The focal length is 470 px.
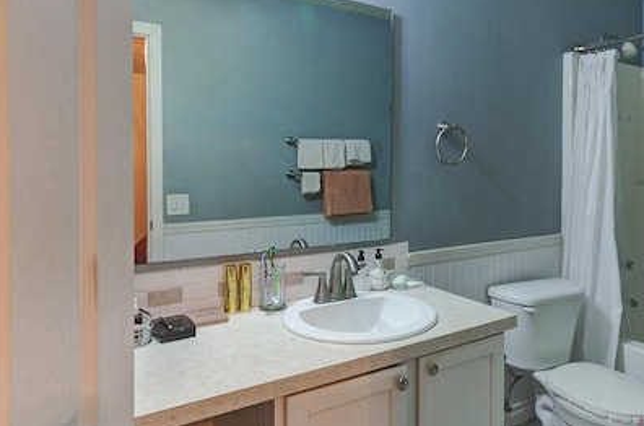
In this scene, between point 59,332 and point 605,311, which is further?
point 605,311

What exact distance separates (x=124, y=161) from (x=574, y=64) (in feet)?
7.83

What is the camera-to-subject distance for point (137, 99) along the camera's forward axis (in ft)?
4.67

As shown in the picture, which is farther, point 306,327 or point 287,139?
point 287,139

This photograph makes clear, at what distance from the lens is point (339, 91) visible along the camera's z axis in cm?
174

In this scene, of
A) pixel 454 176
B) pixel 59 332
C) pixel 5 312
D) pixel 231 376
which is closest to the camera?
pixel 5 312

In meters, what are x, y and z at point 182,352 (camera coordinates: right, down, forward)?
(-0.35, 0.36, 1.27)

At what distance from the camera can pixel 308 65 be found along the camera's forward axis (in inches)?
66.2

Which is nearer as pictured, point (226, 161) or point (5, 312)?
point (5, 312)

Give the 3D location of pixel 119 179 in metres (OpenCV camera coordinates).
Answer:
(-0.24, -0.04, 0.60)

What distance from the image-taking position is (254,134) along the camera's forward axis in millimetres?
1598

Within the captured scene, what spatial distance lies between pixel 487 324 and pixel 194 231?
0.94 metres

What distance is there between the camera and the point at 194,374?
3.70ft

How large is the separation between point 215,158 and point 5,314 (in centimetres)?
119

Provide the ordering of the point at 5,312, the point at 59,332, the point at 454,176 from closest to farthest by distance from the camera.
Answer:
the point at 5,312, the point at 59,332, the point at 454,176

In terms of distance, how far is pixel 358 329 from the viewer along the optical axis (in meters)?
1.61

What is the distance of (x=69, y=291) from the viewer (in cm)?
49

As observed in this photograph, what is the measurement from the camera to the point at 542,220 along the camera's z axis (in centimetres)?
230

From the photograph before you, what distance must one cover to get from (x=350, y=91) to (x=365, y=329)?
2.84 ft

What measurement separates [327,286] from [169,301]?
0.49m

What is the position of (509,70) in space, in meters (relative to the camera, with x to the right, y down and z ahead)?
(0.90, -0.68, 2.14)

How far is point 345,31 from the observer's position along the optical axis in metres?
1.74

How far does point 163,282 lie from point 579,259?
1942mm
